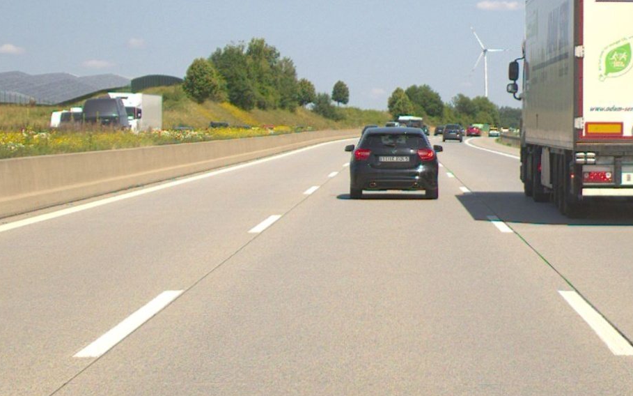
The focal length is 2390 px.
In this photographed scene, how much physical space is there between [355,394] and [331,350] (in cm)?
235

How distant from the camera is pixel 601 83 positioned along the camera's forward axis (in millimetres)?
33816

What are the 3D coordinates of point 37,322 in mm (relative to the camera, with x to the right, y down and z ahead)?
(-2039, 904, 17597)

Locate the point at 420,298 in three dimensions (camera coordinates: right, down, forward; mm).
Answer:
(878, 836, 20150)

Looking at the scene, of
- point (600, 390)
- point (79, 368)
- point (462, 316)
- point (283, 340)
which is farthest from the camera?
point (462, 316)

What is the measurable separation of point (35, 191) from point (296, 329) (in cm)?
2231

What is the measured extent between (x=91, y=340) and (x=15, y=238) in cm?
1375

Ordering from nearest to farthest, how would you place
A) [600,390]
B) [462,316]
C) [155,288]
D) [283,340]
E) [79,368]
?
[600,390] < [79,368] < [283,340] < [462,316] < [155,288]

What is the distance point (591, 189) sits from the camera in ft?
120

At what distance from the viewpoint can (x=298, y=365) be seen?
14685 mm

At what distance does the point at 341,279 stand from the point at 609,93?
1259cm

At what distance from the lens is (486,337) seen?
16534 millimetres

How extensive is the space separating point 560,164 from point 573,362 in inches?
1177

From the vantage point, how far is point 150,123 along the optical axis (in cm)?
6277

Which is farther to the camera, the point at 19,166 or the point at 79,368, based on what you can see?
the point at 19,166

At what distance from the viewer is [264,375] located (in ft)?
46.0

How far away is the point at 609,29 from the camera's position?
112 feet

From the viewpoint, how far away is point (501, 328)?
1724 centimetres

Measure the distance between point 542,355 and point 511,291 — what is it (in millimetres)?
5426

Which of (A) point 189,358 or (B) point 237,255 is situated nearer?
(A) point 189,358

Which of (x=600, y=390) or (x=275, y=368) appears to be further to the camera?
(x=275, y=368)

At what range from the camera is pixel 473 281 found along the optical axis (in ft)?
72.9

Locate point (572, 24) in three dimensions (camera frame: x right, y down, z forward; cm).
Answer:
(439, -294, 4067)
